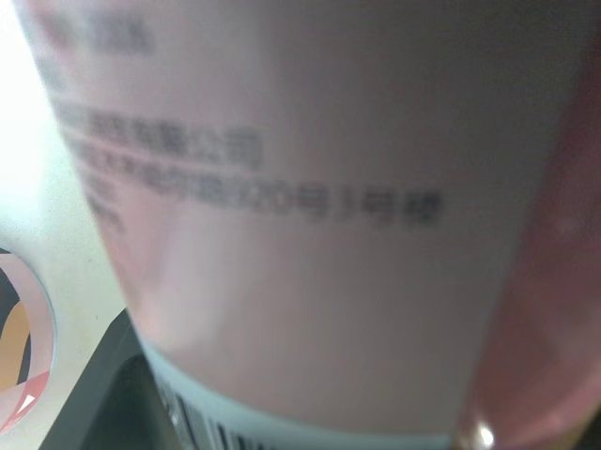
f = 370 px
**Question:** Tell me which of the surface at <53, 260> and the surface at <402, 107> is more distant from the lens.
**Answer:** the surface at <53, 260>

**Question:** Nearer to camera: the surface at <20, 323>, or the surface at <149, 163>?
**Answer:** the surface at <149, 163>

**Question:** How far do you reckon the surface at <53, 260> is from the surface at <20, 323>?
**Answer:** 2.2 cm

